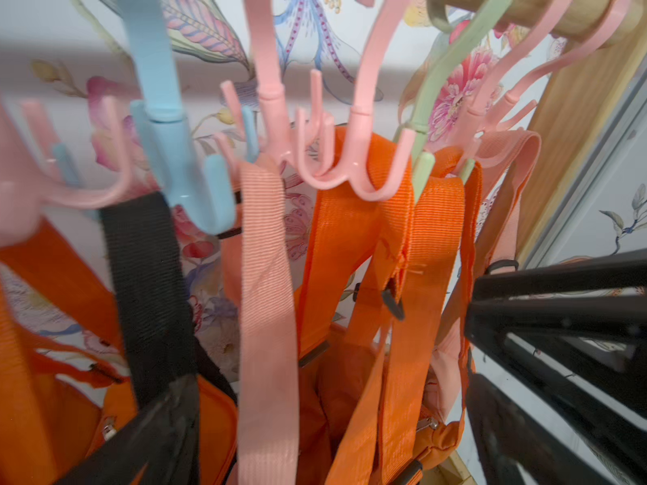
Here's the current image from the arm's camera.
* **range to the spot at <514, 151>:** 19 cm.
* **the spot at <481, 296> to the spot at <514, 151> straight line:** 14 cm.
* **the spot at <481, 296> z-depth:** 12 cm.
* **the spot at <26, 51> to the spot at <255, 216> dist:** 28 cm.
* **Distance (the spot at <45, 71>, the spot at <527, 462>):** 39 cm.
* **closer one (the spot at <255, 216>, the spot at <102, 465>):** The spot at <102, 465>.
